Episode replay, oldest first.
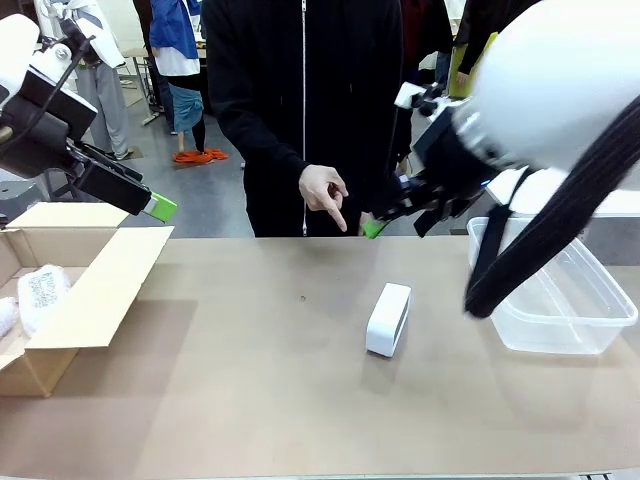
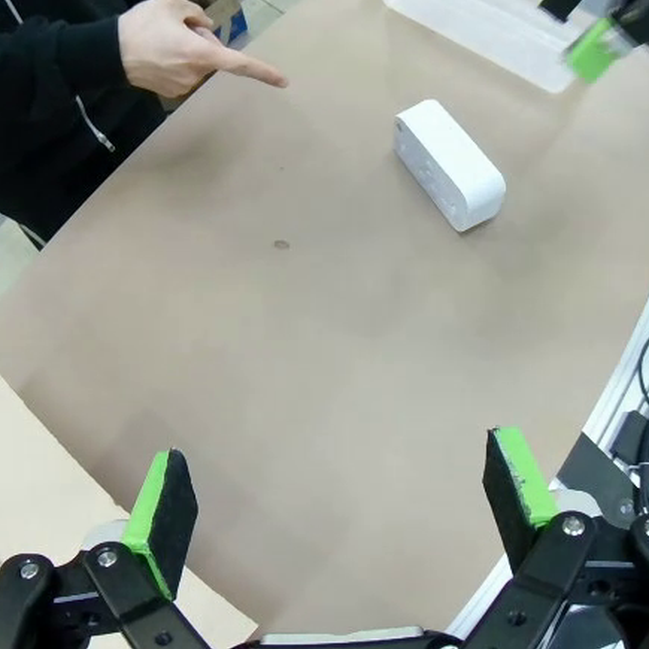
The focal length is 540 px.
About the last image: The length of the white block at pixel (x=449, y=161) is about 141 mm.
